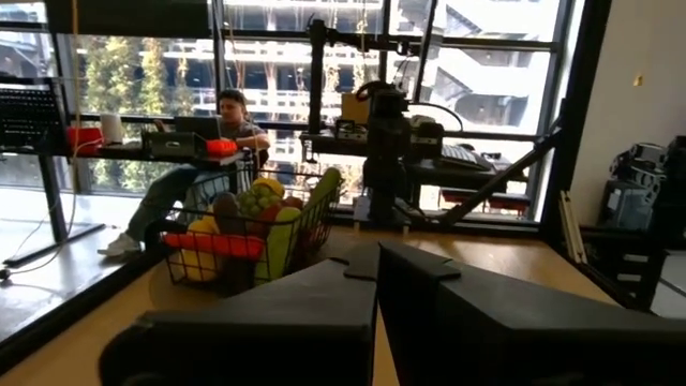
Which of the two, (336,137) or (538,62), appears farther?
(538,62)

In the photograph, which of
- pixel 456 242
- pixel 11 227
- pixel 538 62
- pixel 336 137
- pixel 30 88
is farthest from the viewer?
pixel 538 62

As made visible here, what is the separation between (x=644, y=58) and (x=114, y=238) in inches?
157.64

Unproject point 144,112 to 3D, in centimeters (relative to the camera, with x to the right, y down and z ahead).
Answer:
(-196.6, -83.1, 335.8)

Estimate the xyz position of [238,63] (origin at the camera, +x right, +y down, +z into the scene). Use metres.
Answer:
(-1.024, -1.272, 3.296)

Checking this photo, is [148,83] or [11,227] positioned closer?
[11,227]

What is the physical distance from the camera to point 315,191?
61.1 cm

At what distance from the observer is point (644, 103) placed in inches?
91.00

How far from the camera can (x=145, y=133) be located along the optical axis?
202.9cm

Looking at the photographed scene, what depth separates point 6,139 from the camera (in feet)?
6.76

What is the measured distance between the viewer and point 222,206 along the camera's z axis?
0.51m

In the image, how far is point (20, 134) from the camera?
2.04 metres

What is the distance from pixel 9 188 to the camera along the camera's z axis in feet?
10.64

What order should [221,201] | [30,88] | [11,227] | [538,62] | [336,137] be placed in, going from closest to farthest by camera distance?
[221,201] < [336,137] < [30,88] < [11,227] < [538,62]

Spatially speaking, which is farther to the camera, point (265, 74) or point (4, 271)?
point (265, 74)

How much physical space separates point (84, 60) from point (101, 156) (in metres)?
1.94

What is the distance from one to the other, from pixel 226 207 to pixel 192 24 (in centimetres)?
335.4

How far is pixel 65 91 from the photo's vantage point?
2092mm

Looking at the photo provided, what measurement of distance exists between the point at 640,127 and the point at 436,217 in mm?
2483

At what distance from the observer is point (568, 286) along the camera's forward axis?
0.56 metres

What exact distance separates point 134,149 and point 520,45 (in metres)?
3.29

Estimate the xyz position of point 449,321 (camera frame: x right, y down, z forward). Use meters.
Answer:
(0.020, 0.024, 0.067)

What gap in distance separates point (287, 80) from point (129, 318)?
10.365 feet
